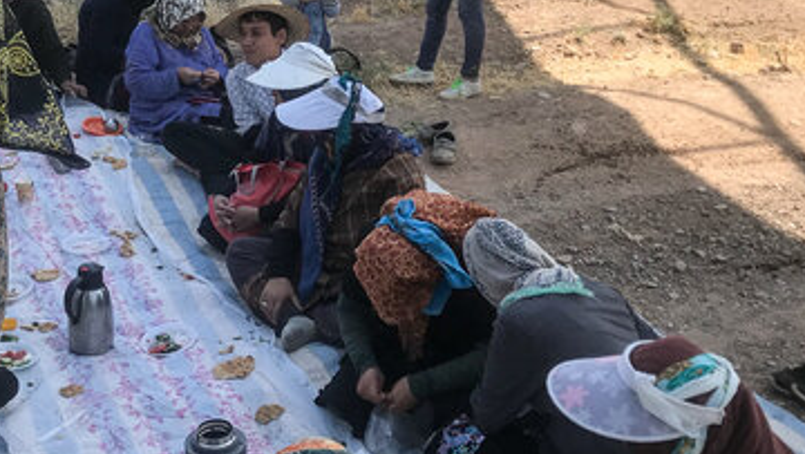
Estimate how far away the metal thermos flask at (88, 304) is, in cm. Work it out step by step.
Edges: (84, 262), (93, 356)
True span ≈ 33.8 cm
Span in pixels = √((93 − 84)² + (356 − 262)²) = 94 px
Focal length ≈ 1060 px
Depth = focal length × true span / span in pixels = 1060 × 33.8 / 94 = 381.1 cm
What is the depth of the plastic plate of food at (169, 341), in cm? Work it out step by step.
Edges: (139, 343), (192, 342)
True span ≈ 19.7 cm
Span in pixels = √((192 − 139)² + (343 − 342)²) = 53 px
Depth = focal length × true span / span in pixels = 1060 × 19.7 / 53 = 394.0 cm
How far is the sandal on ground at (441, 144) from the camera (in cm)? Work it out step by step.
Edges: (444, 121), (442, 166)
True span ≈ 25.8 cm
Span in pixels = √((444 − 442)² + (166 − 121)²) = 45 px
Depth = focal length × true span / span in pixels = 1060 × 25.8 / 45 = 607.7 cm
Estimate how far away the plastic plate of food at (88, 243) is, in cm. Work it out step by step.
Edges: (60, 244), (116, 244)
True span ≈ 25.2 cm
Span in pixels = 116 − 60 = 56 px
Depth = focal length × true span / span in pixels = 1060 × 25.2 / 56 = 477.0 cm
